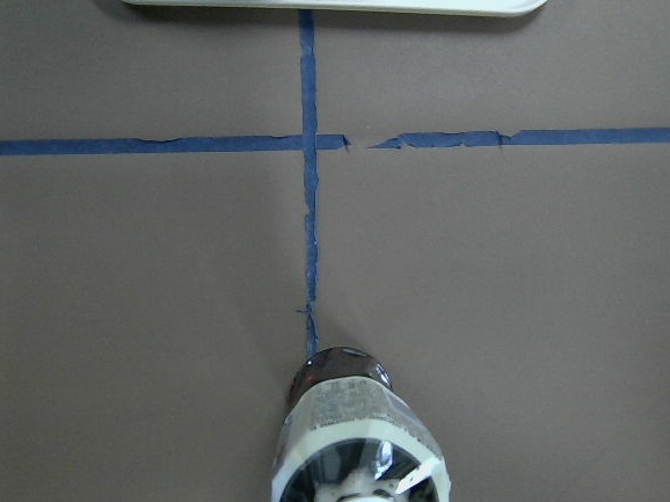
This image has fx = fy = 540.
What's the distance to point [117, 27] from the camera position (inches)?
It's 13.9 inches away.

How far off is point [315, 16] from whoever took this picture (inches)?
Its depth is about 14.1 inches.

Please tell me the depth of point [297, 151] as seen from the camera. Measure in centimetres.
Estimated at 35.3 centimetres.

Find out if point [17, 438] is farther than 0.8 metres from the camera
no

